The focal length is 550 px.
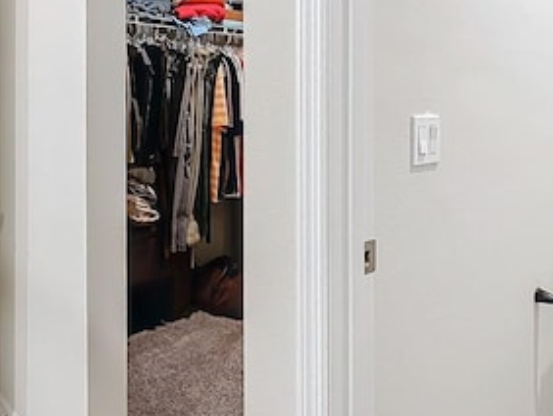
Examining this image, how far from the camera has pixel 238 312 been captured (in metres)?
3.17

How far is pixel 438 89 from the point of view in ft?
3.97

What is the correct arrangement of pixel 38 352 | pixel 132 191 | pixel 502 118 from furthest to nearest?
pixel 132 191 → pixel 38 352 → pixel 502 118

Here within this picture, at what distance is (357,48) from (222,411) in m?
1.74

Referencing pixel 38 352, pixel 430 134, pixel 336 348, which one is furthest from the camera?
pixel 38 352

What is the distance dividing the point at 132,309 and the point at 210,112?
3.51ft

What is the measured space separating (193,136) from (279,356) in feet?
6.13

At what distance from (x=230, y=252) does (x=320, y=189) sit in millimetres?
2600

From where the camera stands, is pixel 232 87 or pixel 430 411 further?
pixel 232 87

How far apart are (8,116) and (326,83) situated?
1.50 meters

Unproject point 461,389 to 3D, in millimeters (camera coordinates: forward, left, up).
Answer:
(1423, -445, -418)

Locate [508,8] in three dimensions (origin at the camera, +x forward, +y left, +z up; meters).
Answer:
(1.45, -0.64, 0.56)

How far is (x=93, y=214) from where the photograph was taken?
1537mm

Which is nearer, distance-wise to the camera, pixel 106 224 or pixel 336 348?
pixel 336 348

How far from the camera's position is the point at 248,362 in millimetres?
1098

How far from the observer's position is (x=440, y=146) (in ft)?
4.07

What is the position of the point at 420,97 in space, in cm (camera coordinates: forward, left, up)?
(116, -31, 25)

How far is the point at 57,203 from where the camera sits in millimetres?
1668

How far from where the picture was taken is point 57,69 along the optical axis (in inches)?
62.4

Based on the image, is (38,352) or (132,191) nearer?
(38,352)

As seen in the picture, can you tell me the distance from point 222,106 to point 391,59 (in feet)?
6.08

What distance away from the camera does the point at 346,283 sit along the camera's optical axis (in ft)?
3.11

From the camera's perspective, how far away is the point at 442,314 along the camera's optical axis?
1.32 metres
